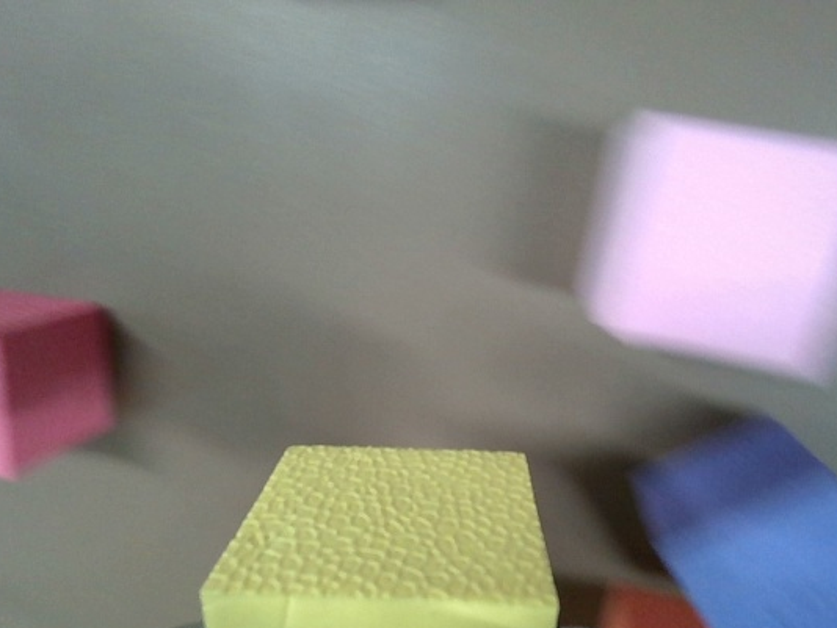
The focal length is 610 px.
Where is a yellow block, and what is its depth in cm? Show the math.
Location: (380, 603)
Edges: (201, 597), (557, 600)
Size in the image = √((557 - 201)² + (600 - 597)²) = 356 px
True size ≈ 6.1 cm
Distance from the camera = focal length × true size / size in the image = 610 × 6.1 / 356 = 10.5 cm
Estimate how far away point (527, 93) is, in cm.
22.1
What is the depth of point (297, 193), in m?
0.244
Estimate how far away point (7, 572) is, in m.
0.328
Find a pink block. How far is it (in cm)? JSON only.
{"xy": [21, 360], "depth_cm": 23.5}
